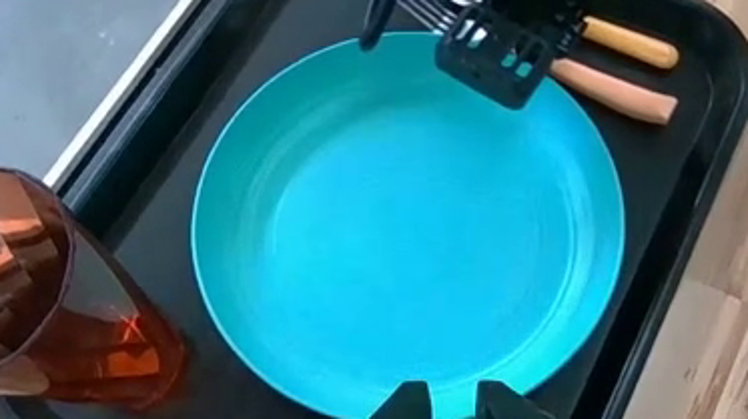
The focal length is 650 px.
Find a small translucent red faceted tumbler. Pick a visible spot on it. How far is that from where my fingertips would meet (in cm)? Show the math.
Where the fingertips would meet: pixel (460, 414), depth ≈ 11.0 cm
Small translucent red faceted tumbler: pixel (7, 327), depth ≈ 30.9 cm
Forward = object depth - fingertip depth = 30.9 - 11.0 = 19.9 cm
Right of the fingertips ≈ -19.8 cm
Down from the fingertips ≈ -0.6 cm
Straight-line distance = √(forward² + right² + down²) = √(19.9² + (-19.8)² + (-0.6)²) = 28.1 cm
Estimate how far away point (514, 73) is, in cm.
32.4
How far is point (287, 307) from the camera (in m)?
0.397
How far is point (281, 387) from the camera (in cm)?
35.3
